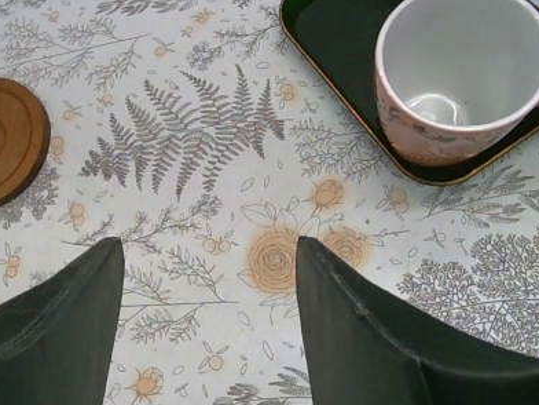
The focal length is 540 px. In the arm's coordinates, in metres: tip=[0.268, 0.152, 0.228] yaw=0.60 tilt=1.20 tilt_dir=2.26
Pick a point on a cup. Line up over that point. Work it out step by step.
Cup: pixel (468, 57)
Spot straight below the gripper: (292, 313)
Error right in the image ≈ 0.113 m
Error up in the image ≈ 0.136 m
Image right, in the arm's axes = (cos(yaw), sin(yaw)) = (cos(0.60), sin(0.60)) = (0.825, 0.565)
Image up, in the arm's axes = (-sin(yaw), cos(yaw)) = (-0.565, 0.825)
Move = error right × image right + error up × image up = 0.113 × (0.825, 0.565) + 0.136 × (-0.565, 0.825) = (0.016, 0.176) m
Target = tip + move = (0.268, 0.152) + (0.016, 0.176) = (0.284, 0.328) m
Distance to move = √(0.016² + 0.176²) = 0.177 m
Already lined up (within 0.02 m)? 0.177 ≥ 0.02, so no
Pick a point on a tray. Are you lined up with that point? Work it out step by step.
Tray: pixel (333, 10)
Spot straight below the gripper: (292, 313)
Error right in the image ≈ 0.041 m
Error up in the image ≈ 0.216 m
Image right, in the arm's axes = (cos(yaw), sin(yaw)) = (cos(0.60), sin(0.60)) = (0.825, 0.565)
Image up, in the arm's axes = (-sin(yaw), cos(yaw)) = (-0.565, 0.825)
Move = error right × image right + error up × image up = 0.041 × (0.825, 0.565) + 0.216 × (-0.565, 0.825) = (-0.088, 0.201) m
Target = tip + move = (0.268, 0.152) + (-0.088, 0.201) = (0.180, 0.353) m
Distance to move = √((-0.088)² + 0.201²) = 0.219 m
Lined up (within 0.02 m)? 0.219 ≥ 0.02, so no
